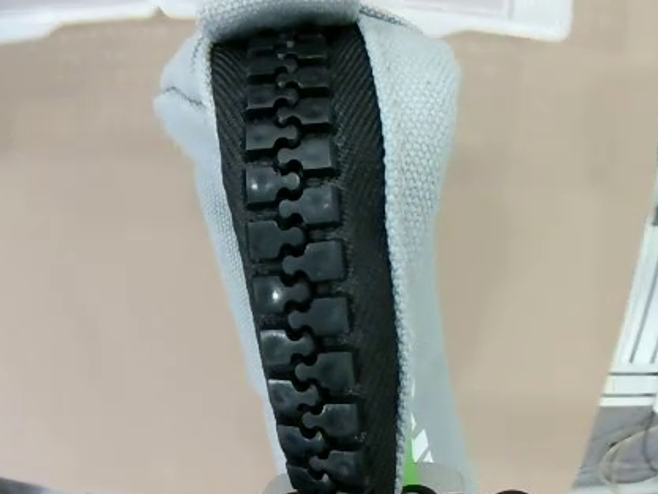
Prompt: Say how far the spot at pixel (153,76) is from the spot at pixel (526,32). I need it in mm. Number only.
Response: 234

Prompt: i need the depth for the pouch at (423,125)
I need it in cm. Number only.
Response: 9.2

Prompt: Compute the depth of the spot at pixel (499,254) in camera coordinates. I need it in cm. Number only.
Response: 39.7

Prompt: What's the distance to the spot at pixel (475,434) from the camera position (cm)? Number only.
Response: 45.1

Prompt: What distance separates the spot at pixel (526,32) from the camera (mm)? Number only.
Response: 274

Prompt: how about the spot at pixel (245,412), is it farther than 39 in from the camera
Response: No

